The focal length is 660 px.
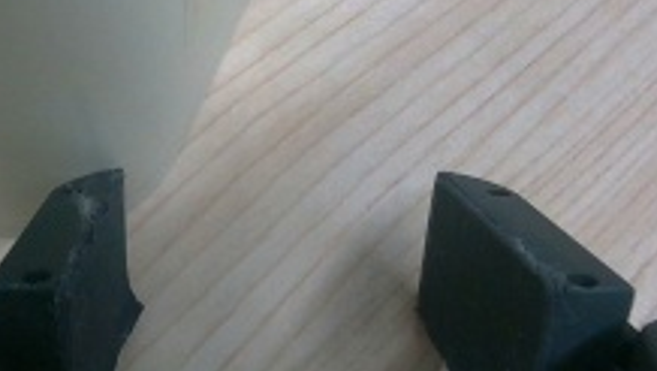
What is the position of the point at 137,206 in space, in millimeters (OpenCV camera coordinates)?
(-34, 4, 113)

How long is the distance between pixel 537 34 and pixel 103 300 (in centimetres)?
10.8

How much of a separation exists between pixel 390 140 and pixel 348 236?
2.2cm

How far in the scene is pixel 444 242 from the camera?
0.093 metres

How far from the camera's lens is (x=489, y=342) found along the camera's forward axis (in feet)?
0.272

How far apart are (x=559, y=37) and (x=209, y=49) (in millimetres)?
74

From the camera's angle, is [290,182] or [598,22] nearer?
[290,182]

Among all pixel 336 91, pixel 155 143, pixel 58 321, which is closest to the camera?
pixel 58 321

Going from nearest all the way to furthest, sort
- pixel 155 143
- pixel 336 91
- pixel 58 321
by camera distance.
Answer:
pixel 58 321
pixel 155 143
pixel 336 91

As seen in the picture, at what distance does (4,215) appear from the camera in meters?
0.099

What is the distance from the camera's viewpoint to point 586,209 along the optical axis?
0.414 feet

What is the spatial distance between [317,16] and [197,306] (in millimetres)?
68

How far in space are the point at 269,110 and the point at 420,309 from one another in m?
0.047

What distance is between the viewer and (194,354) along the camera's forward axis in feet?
0.333

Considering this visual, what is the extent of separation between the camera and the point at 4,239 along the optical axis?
10.5 cm

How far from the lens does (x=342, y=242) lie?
115 millimetres

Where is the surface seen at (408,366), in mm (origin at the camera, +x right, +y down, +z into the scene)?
(12, 29, 106)

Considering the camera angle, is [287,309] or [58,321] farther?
[287,309]

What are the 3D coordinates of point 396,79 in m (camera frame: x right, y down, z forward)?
(0.013, -0.021, 0.135)

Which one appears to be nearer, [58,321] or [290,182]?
[58,321]

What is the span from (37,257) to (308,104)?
0.072m

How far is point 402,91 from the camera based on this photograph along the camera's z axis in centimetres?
13.4

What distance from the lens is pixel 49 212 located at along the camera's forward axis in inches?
3.00
